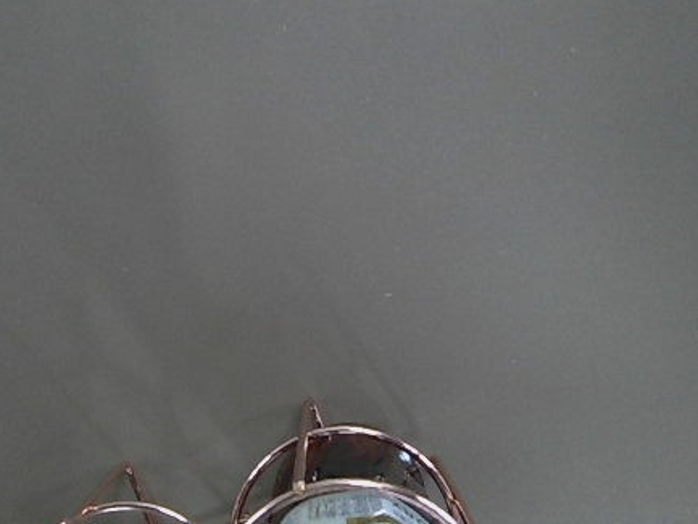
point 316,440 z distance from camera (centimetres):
33.2
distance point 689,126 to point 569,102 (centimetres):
5.4
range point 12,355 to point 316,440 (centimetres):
14.1
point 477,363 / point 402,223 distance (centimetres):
7.3
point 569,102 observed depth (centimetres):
32.9
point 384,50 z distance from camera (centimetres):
31.9
